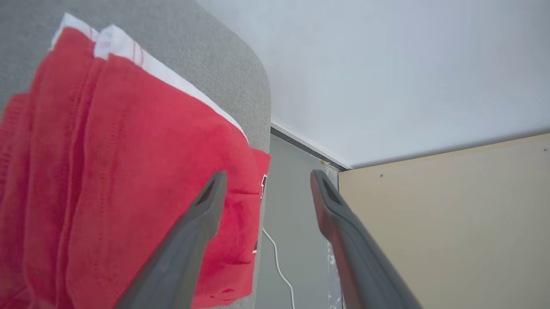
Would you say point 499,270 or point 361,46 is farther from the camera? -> point 499,270
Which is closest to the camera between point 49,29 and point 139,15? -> point 49,29
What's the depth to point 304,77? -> 20.3 inches
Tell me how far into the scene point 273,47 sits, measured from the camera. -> 17.4 inches
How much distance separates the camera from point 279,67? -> 19.3 inches
